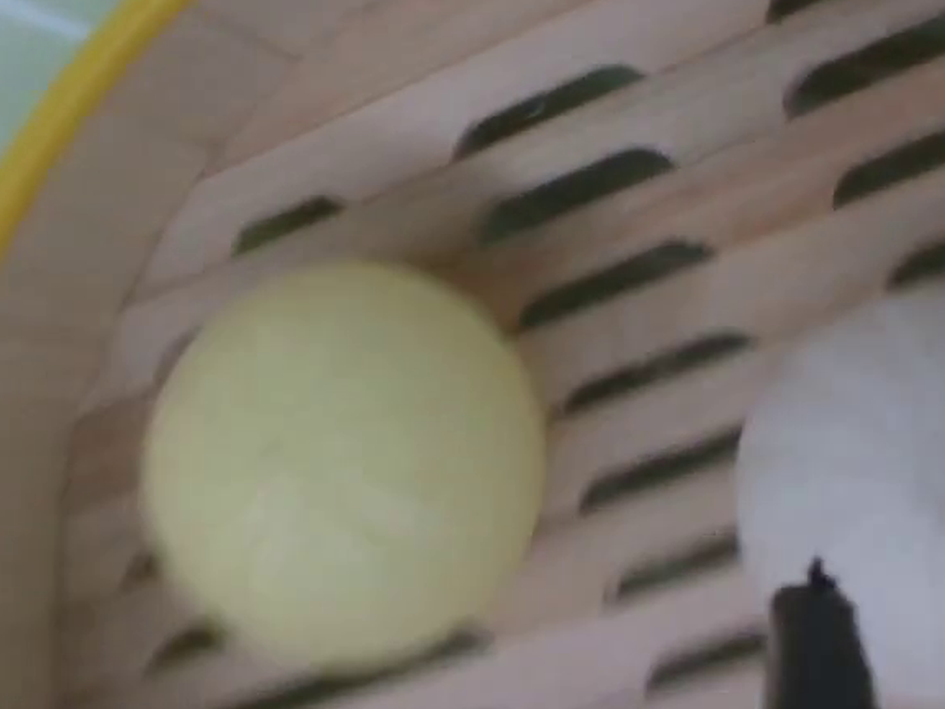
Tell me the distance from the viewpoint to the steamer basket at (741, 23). The depth is 0.21 metres.
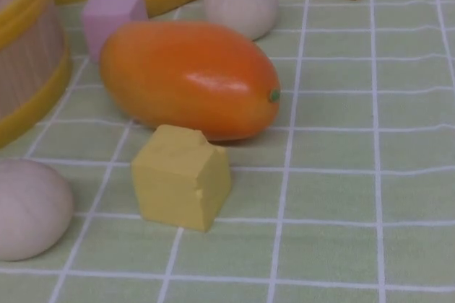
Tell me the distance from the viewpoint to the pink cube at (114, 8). The depth is 0.42 metres.
